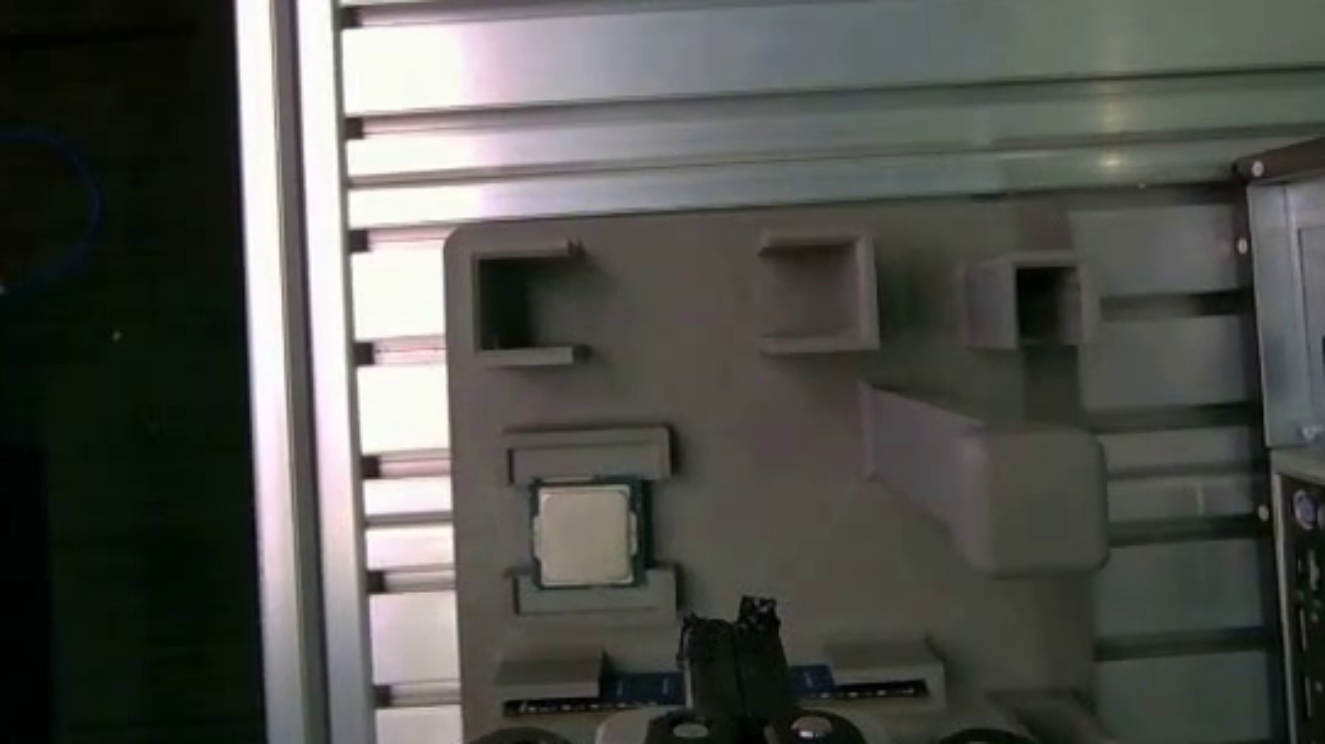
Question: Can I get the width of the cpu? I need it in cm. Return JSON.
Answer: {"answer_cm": 3.8}

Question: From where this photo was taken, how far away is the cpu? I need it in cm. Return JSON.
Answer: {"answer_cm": 31.9}

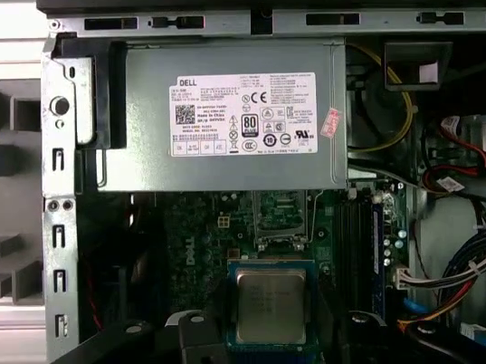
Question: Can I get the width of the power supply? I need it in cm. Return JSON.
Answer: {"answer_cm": 7.9}

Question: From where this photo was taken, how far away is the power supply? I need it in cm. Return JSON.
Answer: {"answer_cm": 19.0}

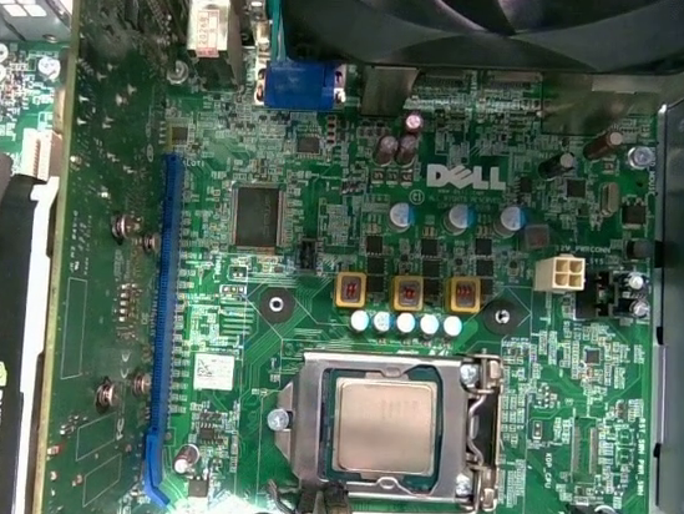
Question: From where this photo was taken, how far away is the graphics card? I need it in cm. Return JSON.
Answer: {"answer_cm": 9.6}

